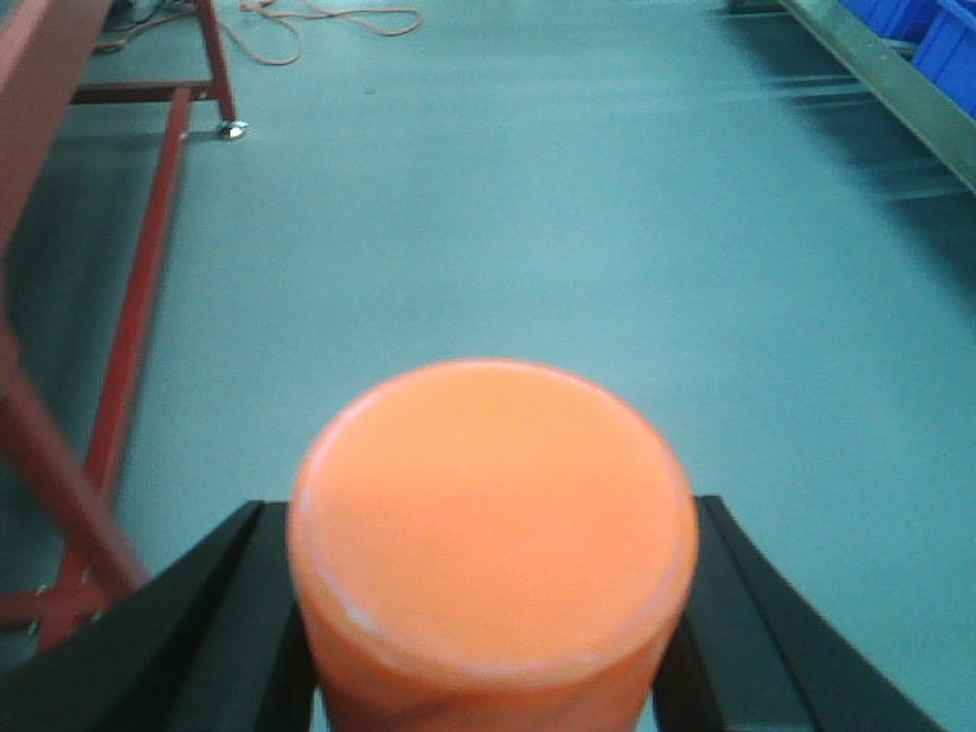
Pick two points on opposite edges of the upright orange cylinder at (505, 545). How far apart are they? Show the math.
Real size ≈ 5.2 cm
Endpoints: (288, 545), (697, 545)
Size in pixels = 697 − 288 = 409 px
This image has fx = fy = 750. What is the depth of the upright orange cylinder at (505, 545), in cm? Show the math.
Depth = focal length × real size / size in pixels = 750 × 5.2 / 409 = 9.5 cm
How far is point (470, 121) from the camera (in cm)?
215.2
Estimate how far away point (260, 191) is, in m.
1.84
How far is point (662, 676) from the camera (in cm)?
10.8
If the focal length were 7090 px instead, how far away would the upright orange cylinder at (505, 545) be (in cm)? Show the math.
Depth = focal length × real size / size in pixels = 7090 × 5.2 / 409 = 90.1 cm
